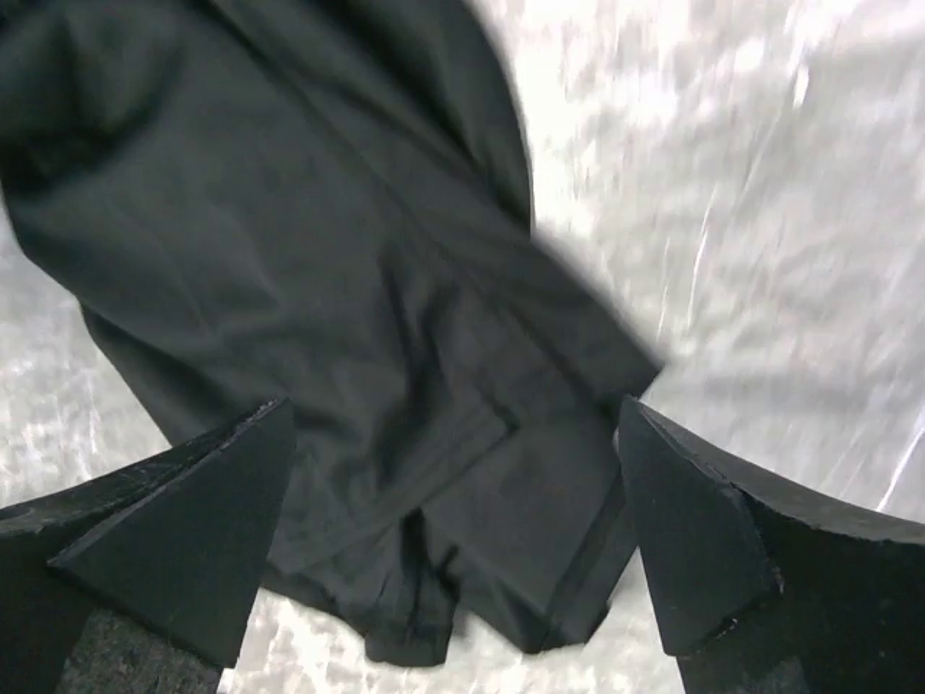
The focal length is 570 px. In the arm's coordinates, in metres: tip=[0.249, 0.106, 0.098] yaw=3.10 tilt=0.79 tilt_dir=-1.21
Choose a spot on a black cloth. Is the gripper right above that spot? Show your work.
Black cloth: pixel (275, 191)
Where the gripper would land: (543, 358)
Offset right in the image ≈ -0.110 m
Offset up in the image ≈ 0.067 m
Image right, in the arm's axes = (cos(yaw), sin(yaw)) = (cos(3.10), sin(3.10)) = (-0.999, 0.042)
Image up, in the arm's axes = (-sin(yaw), cos(yaw)) = (-0.042, -0.999)
Move = offset right × image right + offset up × image up = -0.110 × (-0.999, 0.042) + 0.067 × (-0.042, -0.999) = (0.107, -0.072) m
New position = tip + move = (0.249, 0.106) + (0.107, -0.072) = (0.356, 0.034) m
Length of the move = √(0.107² + (-0.072)²) = 0.129 m
Lined up (within 0.02 m)? 0.129 ≥ 0.02, so no
